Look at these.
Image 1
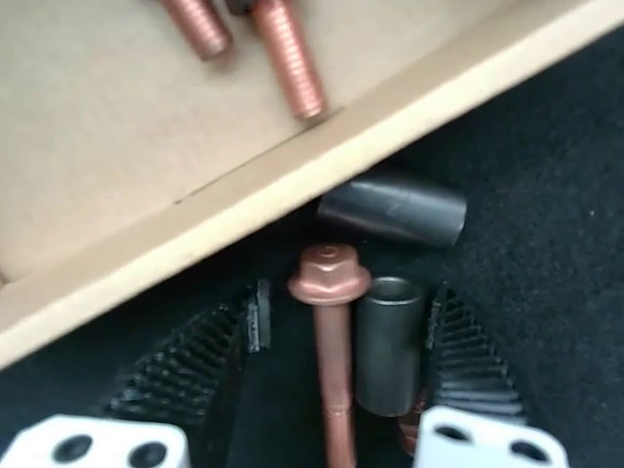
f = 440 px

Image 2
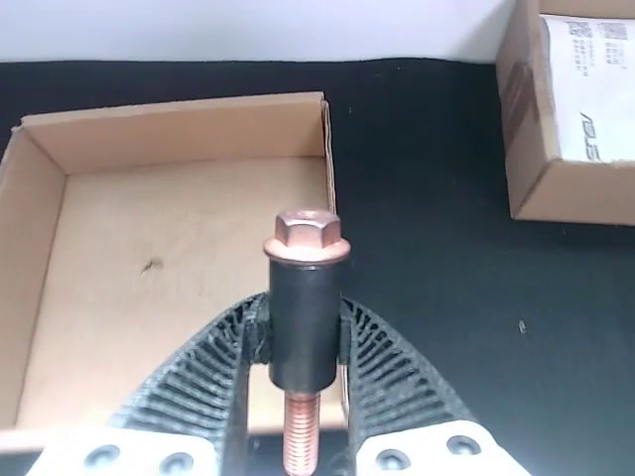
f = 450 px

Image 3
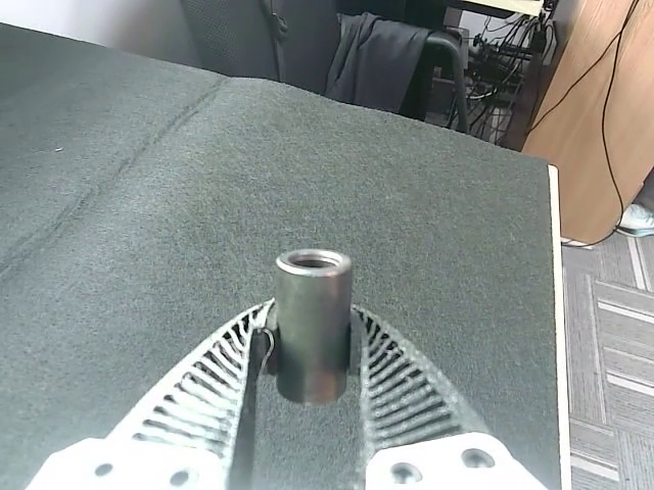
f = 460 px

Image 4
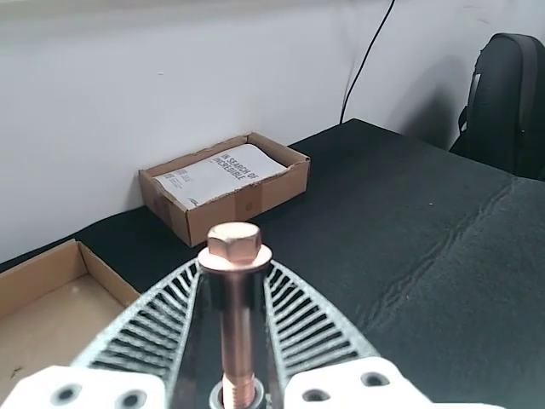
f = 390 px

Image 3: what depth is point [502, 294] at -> 0.30 meters
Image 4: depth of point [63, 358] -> 0.31 meters
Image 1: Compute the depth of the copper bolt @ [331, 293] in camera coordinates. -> 0.11 meters
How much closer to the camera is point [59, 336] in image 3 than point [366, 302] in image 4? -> 0.16 meters
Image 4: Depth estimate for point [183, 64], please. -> 0.47 meters
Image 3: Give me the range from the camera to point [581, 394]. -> 0.98 meters
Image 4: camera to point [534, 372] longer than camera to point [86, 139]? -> nope
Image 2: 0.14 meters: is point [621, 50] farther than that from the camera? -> yep
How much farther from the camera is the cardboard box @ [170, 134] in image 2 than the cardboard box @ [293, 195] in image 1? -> 0.17 meters
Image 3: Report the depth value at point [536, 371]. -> 0.26 meters
